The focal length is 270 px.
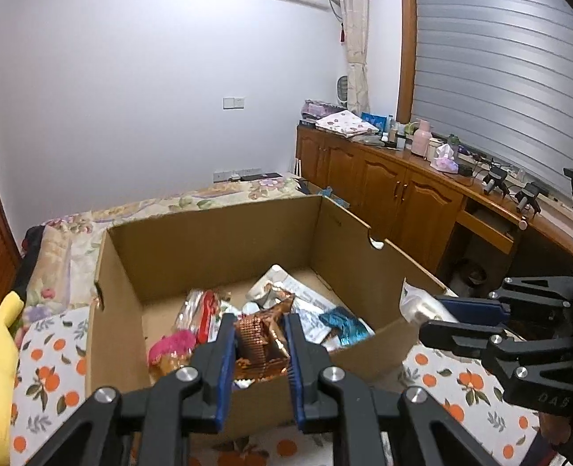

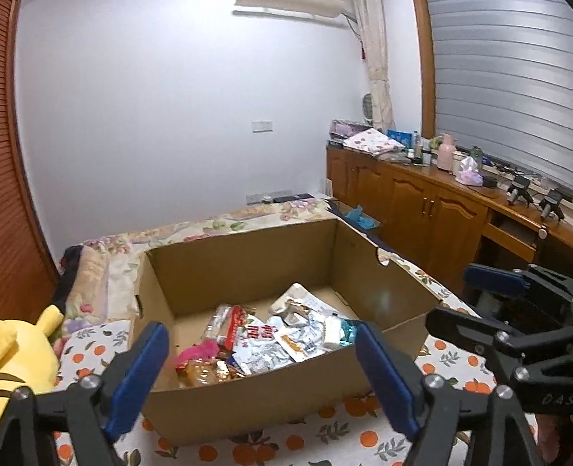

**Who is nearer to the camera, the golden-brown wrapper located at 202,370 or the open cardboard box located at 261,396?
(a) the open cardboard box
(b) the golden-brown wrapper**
a

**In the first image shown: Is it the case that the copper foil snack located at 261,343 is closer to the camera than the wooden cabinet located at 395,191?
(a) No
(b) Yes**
b

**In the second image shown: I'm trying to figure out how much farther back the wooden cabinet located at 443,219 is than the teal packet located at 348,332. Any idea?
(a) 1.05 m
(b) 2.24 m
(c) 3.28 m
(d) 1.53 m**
a

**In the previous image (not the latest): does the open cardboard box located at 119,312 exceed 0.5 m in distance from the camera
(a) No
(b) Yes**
a

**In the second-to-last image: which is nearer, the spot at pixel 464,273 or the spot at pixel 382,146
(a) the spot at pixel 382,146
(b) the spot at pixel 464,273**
b

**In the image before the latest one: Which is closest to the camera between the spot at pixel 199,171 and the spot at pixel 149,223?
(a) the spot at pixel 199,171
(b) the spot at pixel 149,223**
b

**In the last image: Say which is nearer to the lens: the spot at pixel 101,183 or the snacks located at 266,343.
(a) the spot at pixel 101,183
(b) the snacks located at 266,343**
b

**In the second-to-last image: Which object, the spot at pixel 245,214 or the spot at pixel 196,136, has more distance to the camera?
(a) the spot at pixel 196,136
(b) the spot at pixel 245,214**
a

